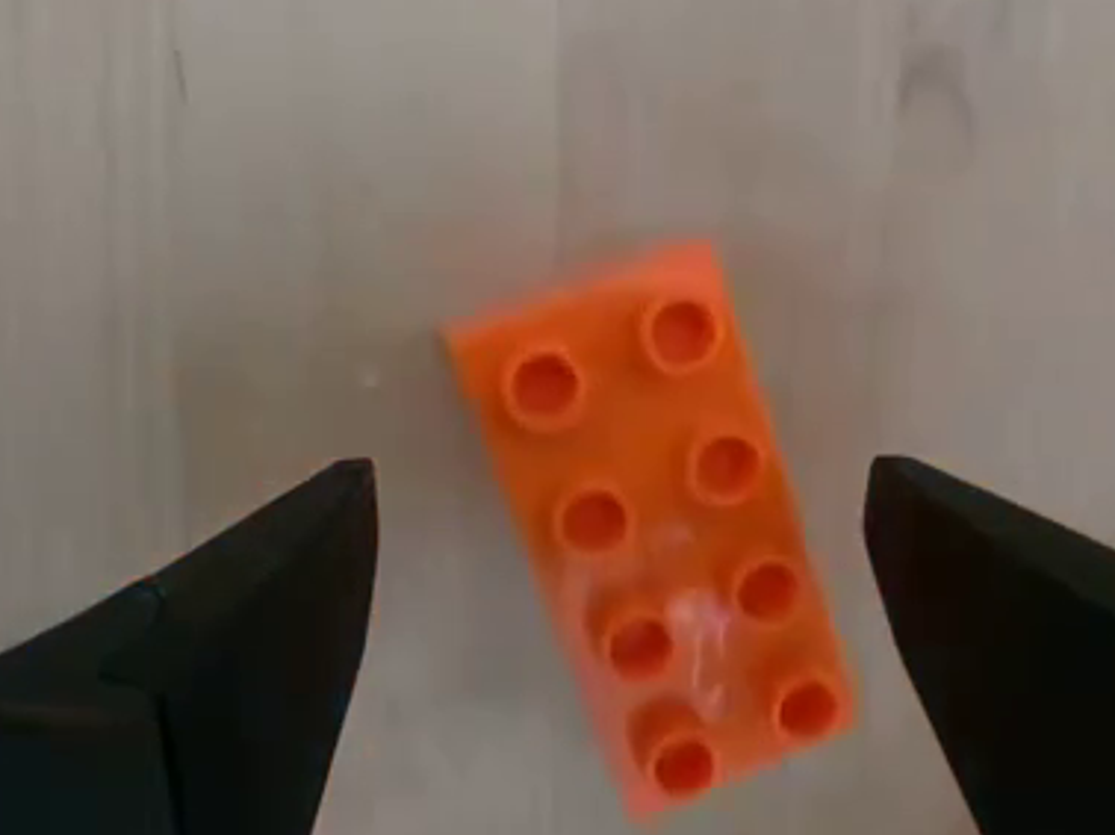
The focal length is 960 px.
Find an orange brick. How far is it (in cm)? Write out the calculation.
Pixel: (603, 373)
Endpoints: (576, 288), (751, 771)
Apparent size = sqrt((751 - 576)**2 + (771 - 288)**2) = 514 px
Real size ~ 5.9 cm
Distance from the camera = focal length * real size / apparent size = 960 * 5.9 / 514 = 11.0 cm
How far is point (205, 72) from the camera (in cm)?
11.0
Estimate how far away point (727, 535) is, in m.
0.106
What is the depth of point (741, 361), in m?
0.105
